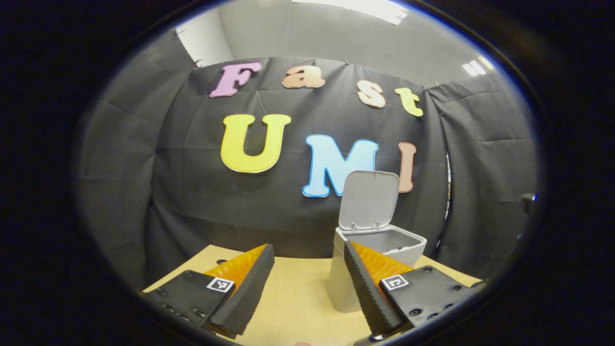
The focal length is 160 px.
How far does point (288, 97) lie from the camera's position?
26.64 inches

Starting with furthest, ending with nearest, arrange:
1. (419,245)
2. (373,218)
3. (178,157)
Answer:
1. (178,157)
2. (373,218)
3. (419,245)

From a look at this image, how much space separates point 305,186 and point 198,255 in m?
0.624

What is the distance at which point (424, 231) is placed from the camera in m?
0.685

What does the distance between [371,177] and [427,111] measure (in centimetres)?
88.6

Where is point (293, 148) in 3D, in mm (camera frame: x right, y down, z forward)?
(-56, -149, 664)

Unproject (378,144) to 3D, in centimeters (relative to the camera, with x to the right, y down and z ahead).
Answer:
(36.0, -18.9, 68.9)

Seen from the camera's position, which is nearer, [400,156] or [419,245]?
[419,245]

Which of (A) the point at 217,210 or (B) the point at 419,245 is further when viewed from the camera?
(A) the point at 217,210

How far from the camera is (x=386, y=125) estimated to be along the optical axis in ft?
2.276

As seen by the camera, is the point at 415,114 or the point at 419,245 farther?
the point at 415,114

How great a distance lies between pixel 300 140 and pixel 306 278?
661 millimetres

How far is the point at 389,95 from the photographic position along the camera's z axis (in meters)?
0.695

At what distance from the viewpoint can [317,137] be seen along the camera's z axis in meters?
0.669

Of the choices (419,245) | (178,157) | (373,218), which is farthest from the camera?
(178,157)

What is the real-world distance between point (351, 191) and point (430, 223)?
756mm

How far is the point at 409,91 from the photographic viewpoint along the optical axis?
71.0 cm

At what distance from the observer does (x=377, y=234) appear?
0.413m

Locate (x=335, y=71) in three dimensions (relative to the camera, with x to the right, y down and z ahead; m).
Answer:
(0.173, -0.728, 0.704)

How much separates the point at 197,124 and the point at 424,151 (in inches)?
51.31

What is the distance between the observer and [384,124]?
2.284ft

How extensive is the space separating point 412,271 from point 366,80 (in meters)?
1.025

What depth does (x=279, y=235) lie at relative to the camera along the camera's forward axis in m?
0.641
